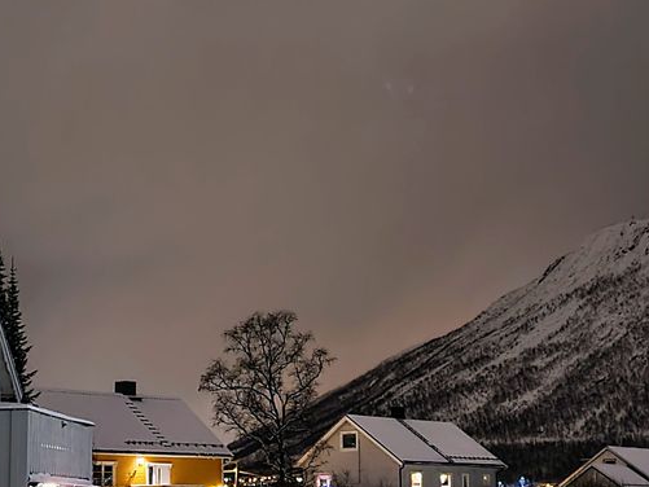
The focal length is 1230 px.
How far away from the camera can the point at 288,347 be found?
53043mm

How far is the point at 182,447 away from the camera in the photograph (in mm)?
55462

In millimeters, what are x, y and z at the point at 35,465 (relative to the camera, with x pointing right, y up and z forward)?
(-4276, -3288, 17728)

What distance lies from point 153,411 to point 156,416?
23.1 inches

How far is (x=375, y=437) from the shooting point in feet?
238

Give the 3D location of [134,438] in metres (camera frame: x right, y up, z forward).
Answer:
(-8.55, -8.75, 54.22)

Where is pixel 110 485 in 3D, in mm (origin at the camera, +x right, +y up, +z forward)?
(-9069, -10257, 51084)

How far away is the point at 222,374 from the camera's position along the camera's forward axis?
5327 cm

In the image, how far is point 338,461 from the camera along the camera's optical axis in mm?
74103

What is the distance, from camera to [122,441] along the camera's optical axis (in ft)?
176

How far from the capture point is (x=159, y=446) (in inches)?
2140

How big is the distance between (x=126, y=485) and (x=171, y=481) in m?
3.50

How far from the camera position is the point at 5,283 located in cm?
7703

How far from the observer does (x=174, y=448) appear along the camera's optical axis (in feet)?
180
